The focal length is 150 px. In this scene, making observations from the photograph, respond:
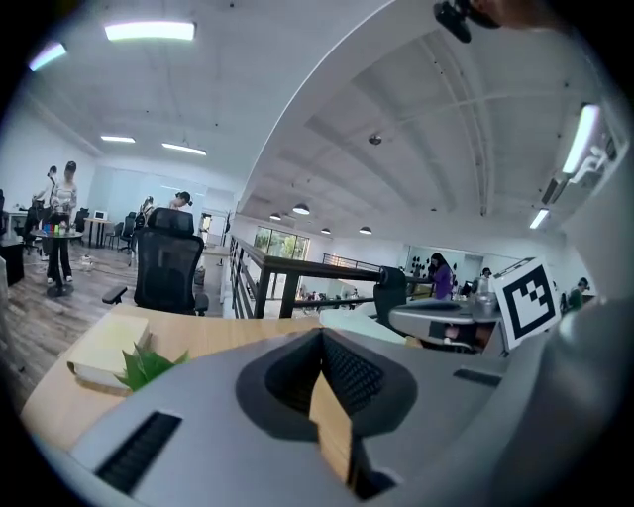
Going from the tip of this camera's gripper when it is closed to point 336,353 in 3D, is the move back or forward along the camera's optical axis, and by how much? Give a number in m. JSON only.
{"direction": "back", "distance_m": 0.024}

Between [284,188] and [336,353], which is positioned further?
[284,188]

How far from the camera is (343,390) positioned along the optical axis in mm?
73

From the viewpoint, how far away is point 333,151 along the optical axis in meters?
3.26

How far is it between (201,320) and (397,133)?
364.7 centimetres

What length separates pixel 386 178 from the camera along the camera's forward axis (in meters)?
3.84

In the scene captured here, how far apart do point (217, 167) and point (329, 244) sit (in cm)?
550.6

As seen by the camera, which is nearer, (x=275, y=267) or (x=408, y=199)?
(x=275, y=267)

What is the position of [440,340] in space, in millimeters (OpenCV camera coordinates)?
(136, 95, 123)

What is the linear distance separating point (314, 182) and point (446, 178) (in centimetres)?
397.7

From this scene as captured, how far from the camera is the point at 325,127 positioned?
2548 mm

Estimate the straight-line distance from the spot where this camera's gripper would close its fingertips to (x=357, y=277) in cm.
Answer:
94.8

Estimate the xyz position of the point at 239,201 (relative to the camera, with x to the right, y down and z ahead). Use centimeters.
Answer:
(-247.2, -169.4, 433.6)

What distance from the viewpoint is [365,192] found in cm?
491.6

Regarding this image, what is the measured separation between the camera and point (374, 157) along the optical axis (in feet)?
10.29

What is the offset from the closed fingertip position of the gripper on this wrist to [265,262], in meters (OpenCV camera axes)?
(-0.233, -0.014, 0.536)

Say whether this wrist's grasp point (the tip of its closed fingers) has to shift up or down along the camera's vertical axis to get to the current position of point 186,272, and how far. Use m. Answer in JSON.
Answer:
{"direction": "down", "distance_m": 0.085}

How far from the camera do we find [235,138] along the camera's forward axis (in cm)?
301.2

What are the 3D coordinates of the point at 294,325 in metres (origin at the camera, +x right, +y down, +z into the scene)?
(-0.093, 0.307, 0.602)

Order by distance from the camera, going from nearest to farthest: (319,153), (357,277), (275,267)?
(275,267), (357,277), (319,153)

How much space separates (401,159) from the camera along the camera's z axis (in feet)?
9.45

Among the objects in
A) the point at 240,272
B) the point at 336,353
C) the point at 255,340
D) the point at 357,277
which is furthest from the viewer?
the point at 240,272

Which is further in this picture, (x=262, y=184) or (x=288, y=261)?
(x=262, y=184)

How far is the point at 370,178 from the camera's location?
4062 millimetres

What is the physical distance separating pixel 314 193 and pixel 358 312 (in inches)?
222.23

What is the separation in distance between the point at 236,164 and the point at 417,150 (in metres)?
4.76

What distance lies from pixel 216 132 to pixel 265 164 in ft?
8.73
